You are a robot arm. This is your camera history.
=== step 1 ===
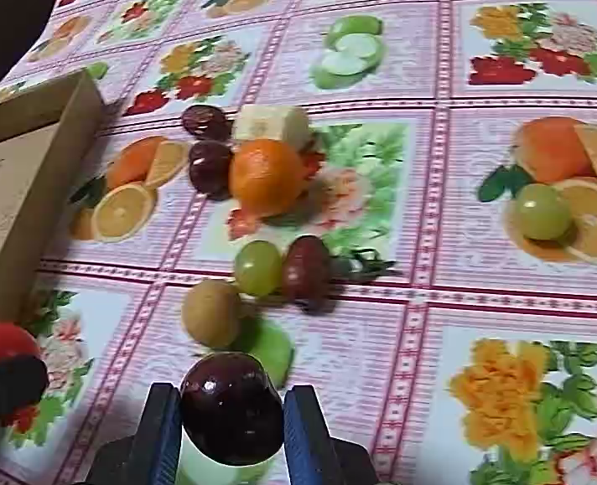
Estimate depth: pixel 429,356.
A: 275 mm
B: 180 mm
B
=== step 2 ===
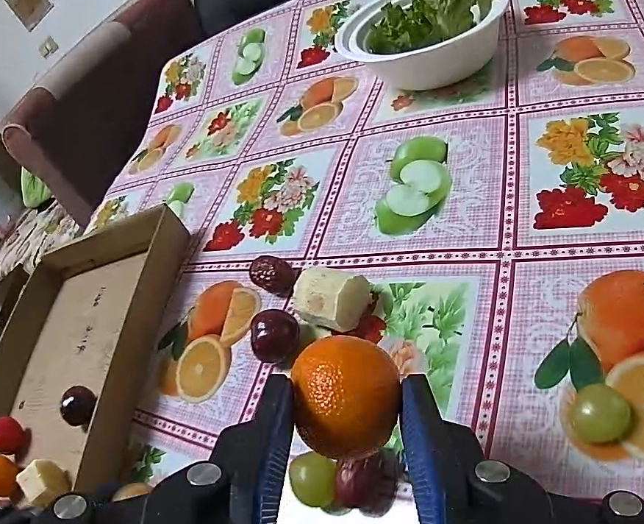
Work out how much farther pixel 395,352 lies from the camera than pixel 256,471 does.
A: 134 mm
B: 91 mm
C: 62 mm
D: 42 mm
A
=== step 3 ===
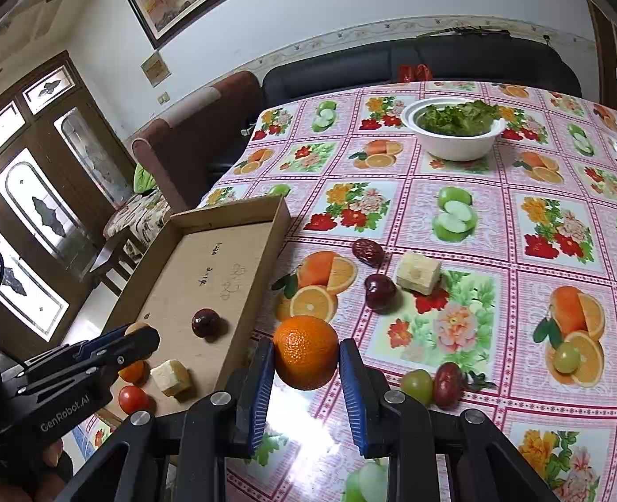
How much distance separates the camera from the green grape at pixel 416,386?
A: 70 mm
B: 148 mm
B
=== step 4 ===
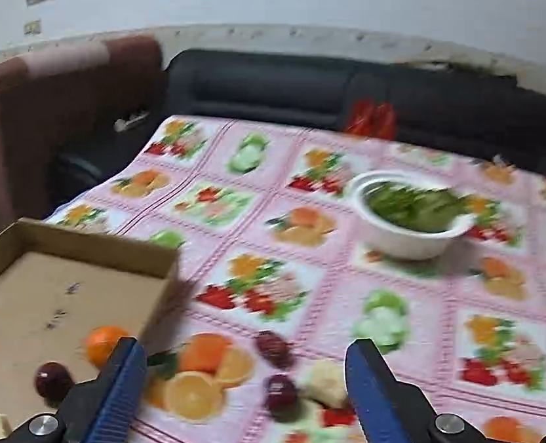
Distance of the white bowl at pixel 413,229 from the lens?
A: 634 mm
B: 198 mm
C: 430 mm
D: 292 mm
C
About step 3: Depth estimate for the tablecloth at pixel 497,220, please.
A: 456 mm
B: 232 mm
B
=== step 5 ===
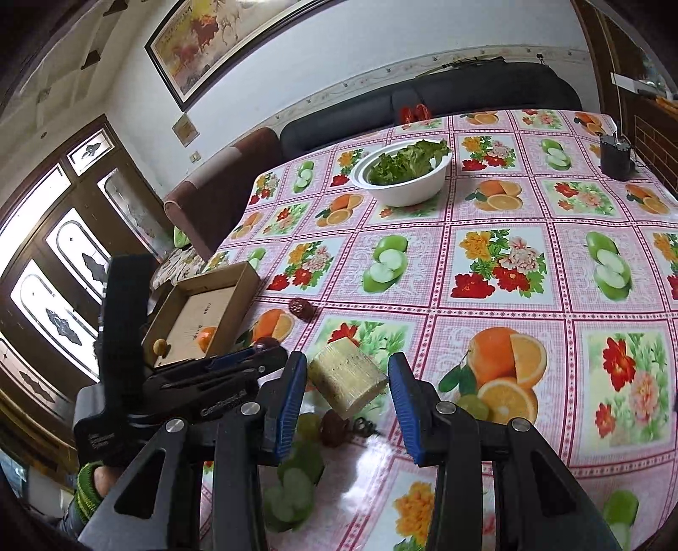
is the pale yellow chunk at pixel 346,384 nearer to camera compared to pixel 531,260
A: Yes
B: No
A
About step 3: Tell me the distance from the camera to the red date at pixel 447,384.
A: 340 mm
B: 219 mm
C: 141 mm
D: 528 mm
C
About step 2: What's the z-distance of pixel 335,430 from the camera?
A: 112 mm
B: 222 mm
A
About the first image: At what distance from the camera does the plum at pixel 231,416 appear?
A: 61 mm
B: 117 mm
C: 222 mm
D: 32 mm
B
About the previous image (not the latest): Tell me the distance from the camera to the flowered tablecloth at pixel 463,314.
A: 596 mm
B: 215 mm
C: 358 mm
C
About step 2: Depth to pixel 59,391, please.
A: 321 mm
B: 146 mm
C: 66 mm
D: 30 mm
A
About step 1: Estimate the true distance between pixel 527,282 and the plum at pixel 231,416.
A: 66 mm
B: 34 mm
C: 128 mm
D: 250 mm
C
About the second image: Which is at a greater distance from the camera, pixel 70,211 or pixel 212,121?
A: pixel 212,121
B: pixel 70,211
B
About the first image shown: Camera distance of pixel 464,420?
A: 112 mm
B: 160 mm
B
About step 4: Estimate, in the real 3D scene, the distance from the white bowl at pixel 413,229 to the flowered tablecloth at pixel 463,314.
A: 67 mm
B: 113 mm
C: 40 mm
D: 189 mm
B
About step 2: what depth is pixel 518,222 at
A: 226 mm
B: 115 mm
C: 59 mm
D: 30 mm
A
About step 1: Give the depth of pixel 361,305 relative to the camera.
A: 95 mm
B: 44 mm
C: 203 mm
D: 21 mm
C
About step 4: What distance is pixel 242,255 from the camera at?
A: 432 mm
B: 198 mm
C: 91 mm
A
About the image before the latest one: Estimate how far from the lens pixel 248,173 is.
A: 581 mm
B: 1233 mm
A
